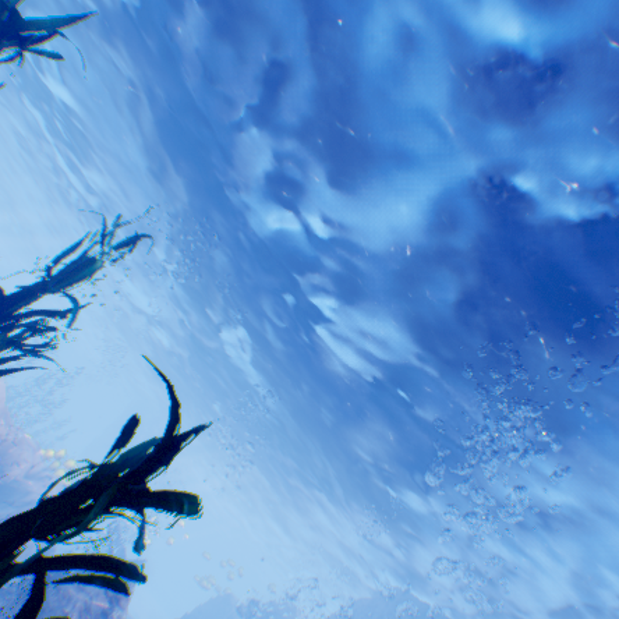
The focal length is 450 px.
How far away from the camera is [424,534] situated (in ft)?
55.9

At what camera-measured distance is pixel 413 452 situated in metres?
14.2

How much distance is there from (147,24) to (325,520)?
25.3 meters

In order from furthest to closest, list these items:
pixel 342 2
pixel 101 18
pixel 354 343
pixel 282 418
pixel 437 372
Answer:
pixel 282 418
pixel 101 18
pixel 354 343
pixel 437 372
pixel 342 2

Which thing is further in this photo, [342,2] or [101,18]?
[101,18]

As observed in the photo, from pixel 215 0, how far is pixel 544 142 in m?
7.87

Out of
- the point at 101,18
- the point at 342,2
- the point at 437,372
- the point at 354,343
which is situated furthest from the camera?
the point at 101,18

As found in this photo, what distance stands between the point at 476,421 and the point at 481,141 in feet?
22.7

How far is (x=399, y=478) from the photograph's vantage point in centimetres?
1606

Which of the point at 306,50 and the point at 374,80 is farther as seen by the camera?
the point at 306,50

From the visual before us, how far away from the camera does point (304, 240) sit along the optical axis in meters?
12.7

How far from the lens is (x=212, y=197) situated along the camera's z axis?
1538cm

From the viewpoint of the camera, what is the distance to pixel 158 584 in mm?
70941

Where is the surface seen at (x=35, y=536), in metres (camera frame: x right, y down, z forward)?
(-1.17, 0.99, 1.98)

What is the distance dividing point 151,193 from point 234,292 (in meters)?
5.14

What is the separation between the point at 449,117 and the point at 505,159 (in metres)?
1.20

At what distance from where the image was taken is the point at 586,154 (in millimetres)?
6228

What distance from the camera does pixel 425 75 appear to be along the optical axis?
7603 millimetres

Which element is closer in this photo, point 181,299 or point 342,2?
point 342,2

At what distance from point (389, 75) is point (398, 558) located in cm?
2109

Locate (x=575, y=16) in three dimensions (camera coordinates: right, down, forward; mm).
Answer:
(3356, -3648, 5654)

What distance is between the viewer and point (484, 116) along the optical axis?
7139 mm

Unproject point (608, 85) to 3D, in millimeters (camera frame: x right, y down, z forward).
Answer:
(3880, -2866, 5678)
